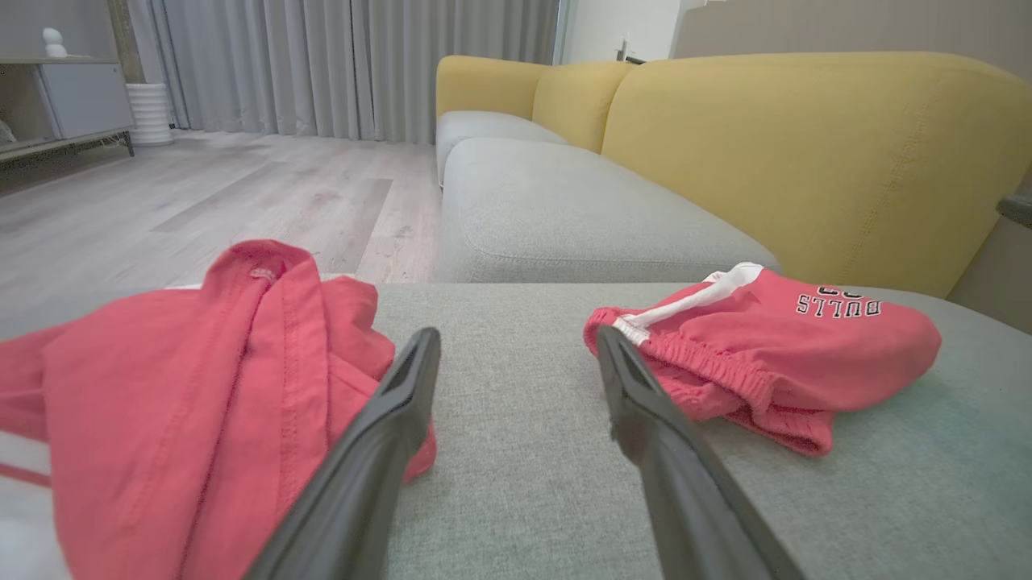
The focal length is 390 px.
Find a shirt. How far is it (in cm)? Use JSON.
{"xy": [185, 402], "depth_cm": 12.7}
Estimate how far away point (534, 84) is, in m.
2.430
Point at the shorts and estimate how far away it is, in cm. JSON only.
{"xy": [765, 345], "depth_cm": 21.9}
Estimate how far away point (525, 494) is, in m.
0.175
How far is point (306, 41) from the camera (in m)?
2.797
